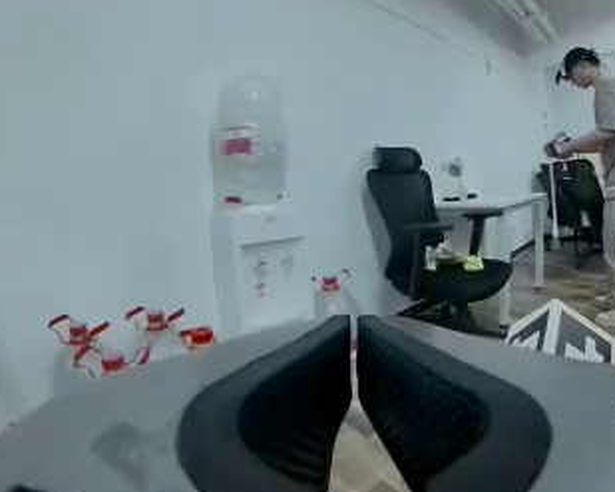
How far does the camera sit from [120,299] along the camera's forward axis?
1.08m

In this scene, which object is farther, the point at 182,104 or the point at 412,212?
the point at 412,212

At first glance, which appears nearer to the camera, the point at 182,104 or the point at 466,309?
the point at 182,104

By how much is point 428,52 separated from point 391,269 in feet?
5.55

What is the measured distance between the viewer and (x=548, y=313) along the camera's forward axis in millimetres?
181

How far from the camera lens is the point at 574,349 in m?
0.16

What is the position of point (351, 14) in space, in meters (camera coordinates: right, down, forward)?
(0.237, -1.376, 1.447)

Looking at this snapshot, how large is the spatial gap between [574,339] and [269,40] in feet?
5.04

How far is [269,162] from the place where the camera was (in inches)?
42.58

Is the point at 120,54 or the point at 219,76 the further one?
the point at 219,76

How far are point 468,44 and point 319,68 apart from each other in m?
1.93

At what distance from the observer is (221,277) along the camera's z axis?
1.19m

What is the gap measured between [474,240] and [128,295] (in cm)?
169.1

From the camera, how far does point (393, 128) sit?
1.72m

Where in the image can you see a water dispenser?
(255, 247)

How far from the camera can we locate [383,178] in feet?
5.20

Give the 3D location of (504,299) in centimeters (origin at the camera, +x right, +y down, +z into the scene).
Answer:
(113.9, 36.8, 159.3)

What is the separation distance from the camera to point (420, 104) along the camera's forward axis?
1.85m
